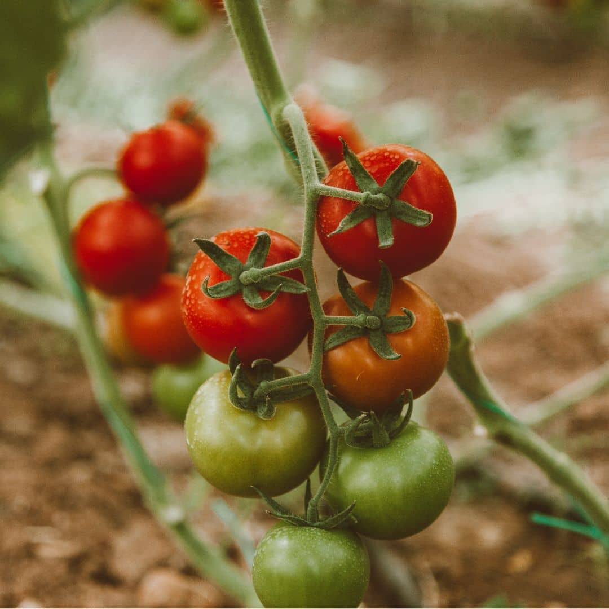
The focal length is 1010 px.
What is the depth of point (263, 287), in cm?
41.1
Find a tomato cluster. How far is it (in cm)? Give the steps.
Pixel: (145, 241)
Edge pixels: (128, 363), (175, 102)
Span in pixels = sqrt((175 - 128)^2 + (363 - 102)^2) = 265 px
True span ≈ 16.6 cm
Depth = focal length * true span / span in pixels = 1010 * 16.6 / 265 = 63.3 cm
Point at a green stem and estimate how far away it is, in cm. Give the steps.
Pixel: (121, 412)
Edge pixels: (40, 149), (242, 602)
Span in pixels = sqrt((242 - 40)^2 + (602 - 149)^2) = 496 px
True span ≈ 33.1 cm
Depth = focal length * true span / span in pixels = 1010 * 33.1 / 496 = 67.4 cm
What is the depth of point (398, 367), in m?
0.419
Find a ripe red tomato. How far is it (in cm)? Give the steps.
Pixel: (405, 234)
Edge pixels: (327, 253), (448, 181)
Span in pixels = sqrt((448 - 327)^2 + (253 - 181)^2) = 141 px
True span ≈ 5.8 cm
Depth = focal length * true span / span in pixels = 1010 * 5.8 / 141 = 41.5 cm
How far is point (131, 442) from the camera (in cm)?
67.4
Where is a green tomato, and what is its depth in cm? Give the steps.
Pixel: (252, 441)
Edge pixels: (185, 428), (322, 451)
Span in pixels = sqrt((322 - 185)^2 + (451 - 428)^2) = 139 px
True span ≈ 5.9 cm
Depth = focal length * true span / span in pixels = 1010 * 5.9 / 139 = 42.9 cm
